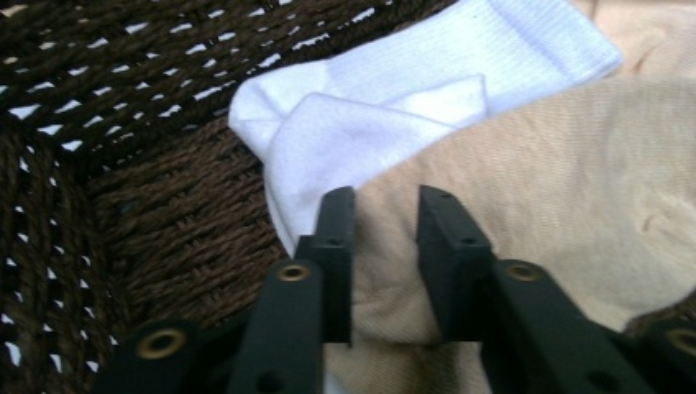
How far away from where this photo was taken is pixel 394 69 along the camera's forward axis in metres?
0.158

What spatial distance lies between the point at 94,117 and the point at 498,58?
17.0cm

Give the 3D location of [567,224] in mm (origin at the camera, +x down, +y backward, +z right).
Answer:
(8, -106, 65)

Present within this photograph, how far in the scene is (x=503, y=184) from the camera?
4.26 inches

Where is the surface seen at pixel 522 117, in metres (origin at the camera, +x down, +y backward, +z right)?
(-0.026, -0.113, 0.056)

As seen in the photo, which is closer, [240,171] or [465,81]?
[465,81]

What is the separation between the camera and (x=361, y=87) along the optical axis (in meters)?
0.155

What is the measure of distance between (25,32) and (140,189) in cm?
6.6

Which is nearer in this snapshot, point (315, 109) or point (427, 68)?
point (315, 109)

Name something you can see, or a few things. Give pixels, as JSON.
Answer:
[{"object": "white sock", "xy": [394, 105]}]

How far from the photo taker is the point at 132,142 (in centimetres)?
16.0

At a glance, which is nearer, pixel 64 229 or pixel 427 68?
pixel 64 229

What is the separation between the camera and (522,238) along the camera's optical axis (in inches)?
3.85

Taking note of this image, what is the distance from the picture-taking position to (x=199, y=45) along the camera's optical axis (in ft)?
0.462

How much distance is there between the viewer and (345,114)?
12.2 centimetres

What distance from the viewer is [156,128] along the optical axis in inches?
6.34

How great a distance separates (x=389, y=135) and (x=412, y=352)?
2.66 inches

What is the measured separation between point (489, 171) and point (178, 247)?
0.394 feet
